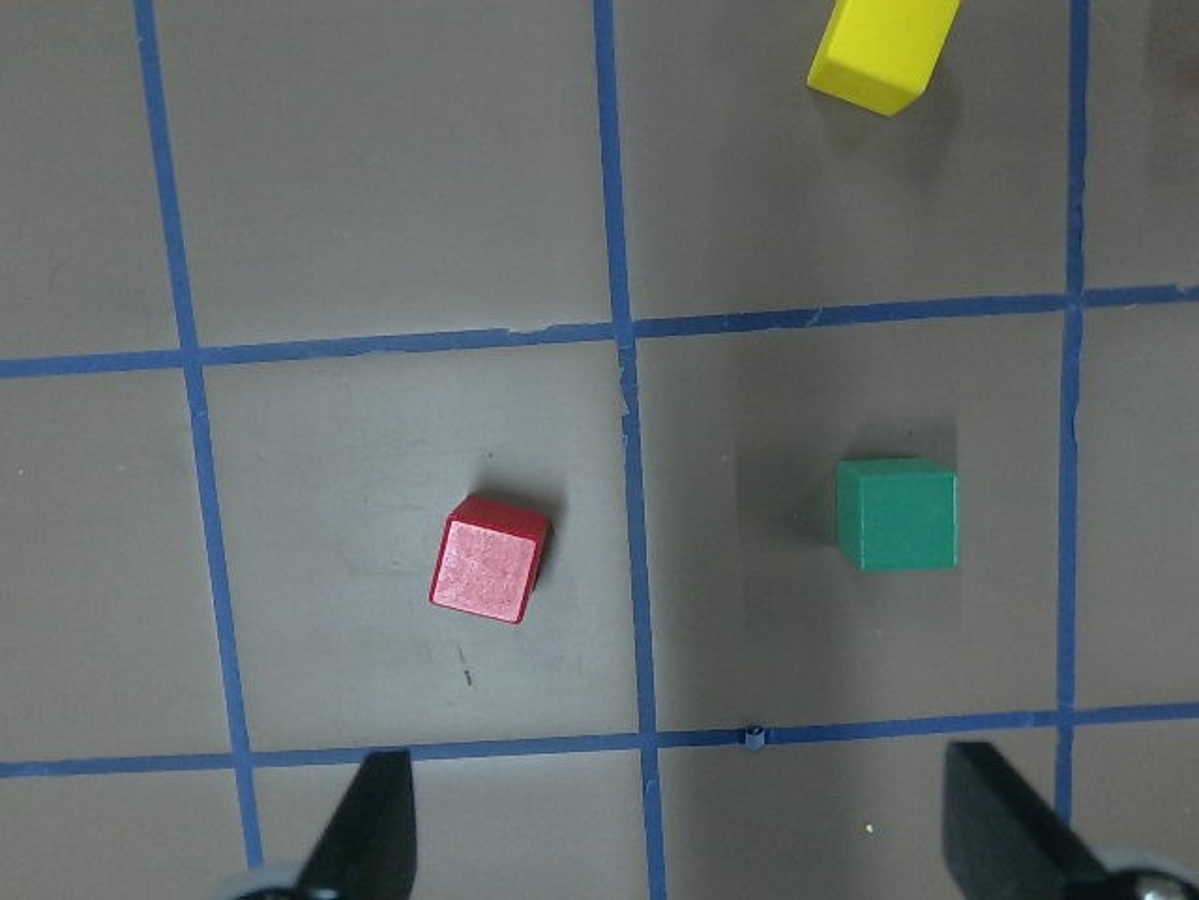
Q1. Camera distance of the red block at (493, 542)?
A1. About 44.3 centimeters

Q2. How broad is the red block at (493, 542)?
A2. About 5.0 centimeters

